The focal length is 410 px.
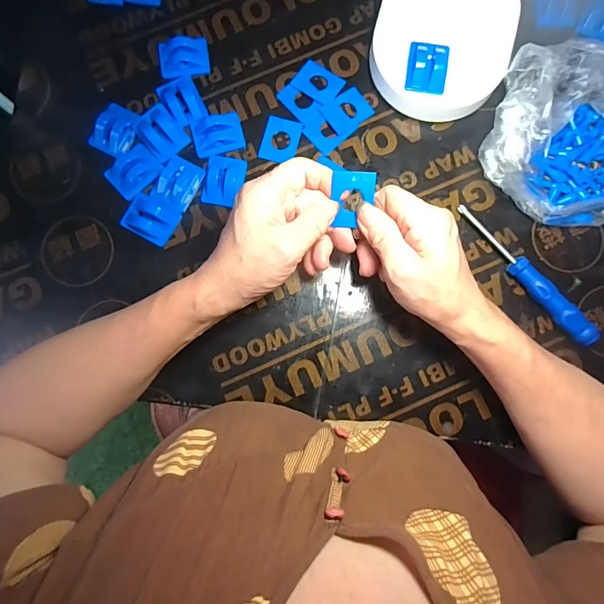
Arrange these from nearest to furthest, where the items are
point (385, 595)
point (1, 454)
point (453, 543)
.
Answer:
point (385, 595), point (453, 543), point (1, 454)

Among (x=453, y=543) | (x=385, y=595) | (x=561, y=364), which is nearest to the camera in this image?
(x=385, y=595)

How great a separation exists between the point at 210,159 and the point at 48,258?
0.546 feet

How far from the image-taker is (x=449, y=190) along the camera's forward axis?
0.371 metres

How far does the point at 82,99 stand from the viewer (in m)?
0.378

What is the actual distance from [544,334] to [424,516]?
0.202 meters

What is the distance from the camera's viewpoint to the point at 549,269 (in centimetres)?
36.1

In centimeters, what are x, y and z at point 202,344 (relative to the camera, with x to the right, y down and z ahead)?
(-8.5, 3.7, 35.3)

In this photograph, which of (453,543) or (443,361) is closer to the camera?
(453,543)

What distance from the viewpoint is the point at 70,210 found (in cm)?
36.4

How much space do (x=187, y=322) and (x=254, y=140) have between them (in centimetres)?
18.4

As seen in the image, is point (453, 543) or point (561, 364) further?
point (561, 364)

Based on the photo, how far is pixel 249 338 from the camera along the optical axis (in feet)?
1.163

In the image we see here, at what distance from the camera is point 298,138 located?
14.75 inches

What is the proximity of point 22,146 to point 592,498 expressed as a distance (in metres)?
0.539

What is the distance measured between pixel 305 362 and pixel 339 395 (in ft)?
0.132

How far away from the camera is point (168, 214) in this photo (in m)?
0.362

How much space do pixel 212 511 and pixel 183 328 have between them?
127mm

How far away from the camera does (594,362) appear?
0.352 m

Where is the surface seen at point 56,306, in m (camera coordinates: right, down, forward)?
(-0.213, 0.004, 0.356)

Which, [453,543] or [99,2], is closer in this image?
[453,543]

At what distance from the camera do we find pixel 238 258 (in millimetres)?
281

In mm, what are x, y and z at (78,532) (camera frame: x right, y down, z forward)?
(-119, 122, 218)
